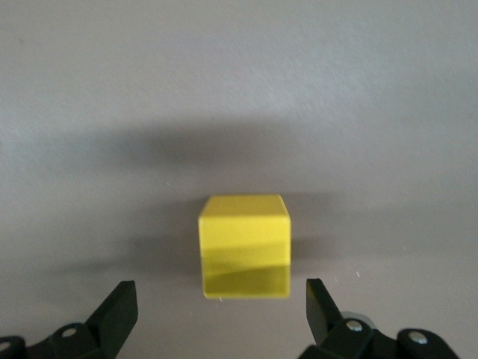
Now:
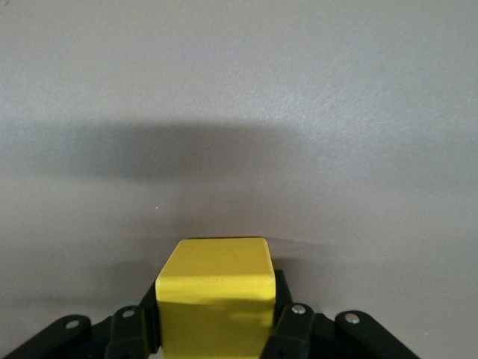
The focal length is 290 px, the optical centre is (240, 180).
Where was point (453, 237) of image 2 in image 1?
[412, 164]
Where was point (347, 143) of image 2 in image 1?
[311, 103]
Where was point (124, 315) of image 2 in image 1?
on the gripper
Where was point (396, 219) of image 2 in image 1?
[362, 158]
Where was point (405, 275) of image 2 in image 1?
[378, 202]
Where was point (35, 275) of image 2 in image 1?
[84, 253]
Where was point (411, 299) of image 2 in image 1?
[386, 221]
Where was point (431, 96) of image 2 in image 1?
[372, 51]
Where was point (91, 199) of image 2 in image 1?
[116, 185]
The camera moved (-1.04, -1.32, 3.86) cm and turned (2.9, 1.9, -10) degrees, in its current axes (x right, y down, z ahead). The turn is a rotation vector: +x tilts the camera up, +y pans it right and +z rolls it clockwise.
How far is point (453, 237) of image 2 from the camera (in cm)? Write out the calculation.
In image 1: (412, 164)
Lens distortion: small
Corrected for the turn = (412, 164) rotated by (-2.9, -1.9, 10) degrees = (398, 208)
Parallax in x = 398 - 453 = -55 px
Pixels from centre = 398 - 240 = 158 px
Depth = (focal length * move right - pixels from centre * move ahead) / parallax = (290 * (-1.04) - 158 * 3.86) / (-55) = (-301.6 - 609.88) / (-55) = -911.48 / (-55) = 16.6 cm
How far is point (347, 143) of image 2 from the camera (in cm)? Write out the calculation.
In image 1: (311, 103)
Lens distortion: small
Corrected for the turn = (311, 103) rotated by (-2.9, -1.9, 10) degrees = (311, 131)
Parallax in x = 311 - 347 = -36 px
Pixels from centre = 311 - 240 = 71 px
Depth = (focal length * move right - pixels from centre * move ahead) / parallax = (290 * (-1.04) - 71 * 3.86) / (-36) = (-301.6 - 274.06) / (-36) = -575.66 / (-36) = 16.0 cm
